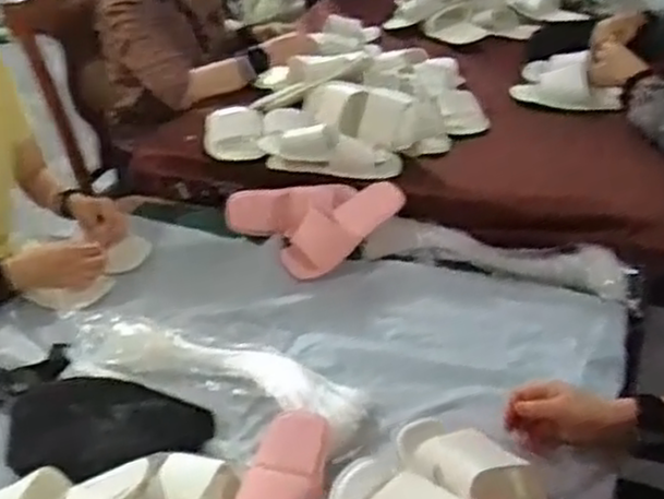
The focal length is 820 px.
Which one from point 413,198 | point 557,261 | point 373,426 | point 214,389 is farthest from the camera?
point 413,198

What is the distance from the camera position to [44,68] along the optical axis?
176.4 cm

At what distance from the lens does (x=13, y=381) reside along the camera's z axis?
111.3cm

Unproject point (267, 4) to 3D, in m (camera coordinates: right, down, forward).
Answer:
(-0.218, -0.829, 2.783)

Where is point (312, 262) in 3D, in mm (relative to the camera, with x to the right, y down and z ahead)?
(-31, 20, 1293)

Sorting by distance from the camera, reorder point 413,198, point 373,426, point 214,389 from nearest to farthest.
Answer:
point 373,426 < point 214,389 < point 413,198

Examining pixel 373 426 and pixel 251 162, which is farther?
pixel 251 162

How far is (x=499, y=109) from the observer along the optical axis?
153.5 centimetres

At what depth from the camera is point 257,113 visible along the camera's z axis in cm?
145.9

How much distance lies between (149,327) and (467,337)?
0.441m

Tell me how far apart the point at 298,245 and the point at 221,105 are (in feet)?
1.312

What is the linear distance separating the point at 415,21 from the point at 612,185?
25.55 inches

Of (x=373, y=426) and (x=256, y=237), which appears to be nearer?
(x=373, y=426)

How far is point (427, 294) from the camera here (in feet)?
4.085

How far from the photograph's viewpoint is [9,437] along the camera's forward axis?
1.023 metres

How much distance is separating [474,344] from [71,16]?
123.9 centimetres

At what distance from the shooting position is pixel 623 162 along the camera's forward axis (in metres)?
1.263

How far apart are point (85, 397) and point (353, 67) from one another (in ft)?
2.238

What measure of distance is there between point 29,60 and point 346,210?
2.840ft

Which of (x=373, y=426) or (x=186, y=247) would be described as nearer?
(x=373, y=426)

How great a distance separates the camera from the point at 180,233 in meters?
1.317

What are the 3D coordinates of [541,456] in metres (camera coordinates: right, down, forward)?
(0.243, 0.240, 0.959)

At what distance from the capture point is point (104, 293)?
121.4cm
